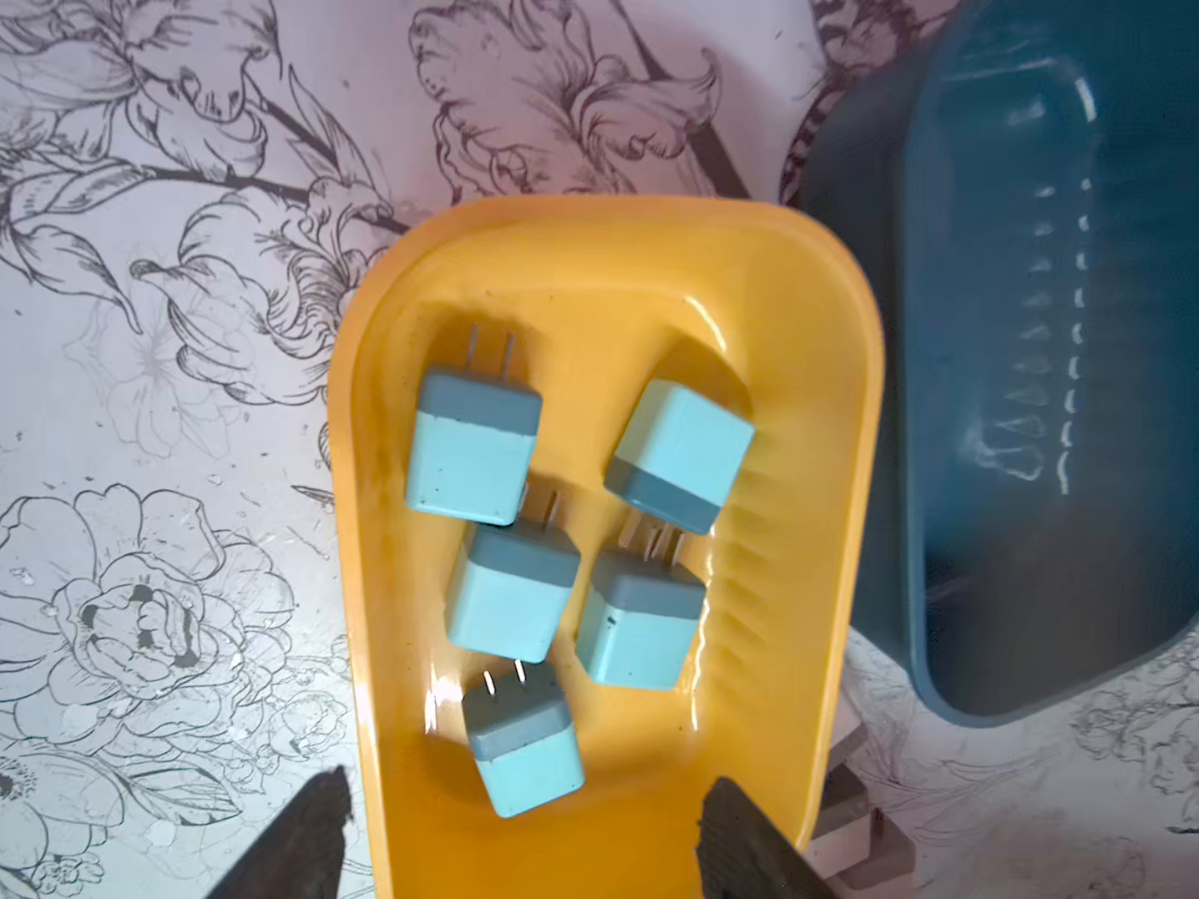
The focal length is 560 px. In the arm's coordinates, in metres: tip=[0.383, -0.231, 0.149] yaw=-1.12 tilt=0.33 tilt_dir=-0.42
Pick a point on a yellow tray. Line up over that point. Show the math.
Yellow tray: pixel (706, 294)
Where the gripper would land: (445, 536)
Error right in the image ≈ 0.103 m
Error up in the image ≈ 0.087 m
Image right, in the arm's axes = (cos(yaw), sin(yaw)) = (cos(-1.12), sin(-1.12)) = (0.436, -0.900)
Image up, in the arm's axes = (-sin(yaw), cos(yaw)) = (0.900, 0.436)
Move = error right × image right + error up × image up = 0.103 × (0.436, -0.900) + 0.087 × (0.900, 0.436) = (0.123, -0.055) m
New position = tip + move = (0.383, -0.231) + (0.123, -0.055) = (0.506, -0.286) m
Length of the move = √(0.123² + (-0.055)²) = 0.135 m
Already lined up (within 0.02 m)? 0.135 ≥ 0.02, so no
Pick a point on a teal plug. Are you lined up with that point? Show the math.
Teal plug: pixel (517, 711)
Where the gripper would land: (445, 536)
Error right in the image ≈ 0.023 m
Error up in the image ≈ -0.061 m
Image right, in the arm's axes = (cos(yaw), sin(yaw)) = (cos(-1.12), sin(-1.12)) = (0.436, -0.900)
Image up, in the arm's axes = (-sin(yaw), cos(yaw)) = (0.900, 0.436)
Move = error right × image right + error up × image up = 0.023 × (0.436, -0.900) + (-0.061) × (0.900, 0.436) = (-0.045, -0.047) m
New position = tip + move = (0.383, -0.231) + (-0.045, -0.047) = (0.338, -0.278) m
Length of the move = √((-0.045)² + (-0.047)²) = 0.065 m
Lined up (within 0.02 m)? 0.065 ≥ 0.02, so no
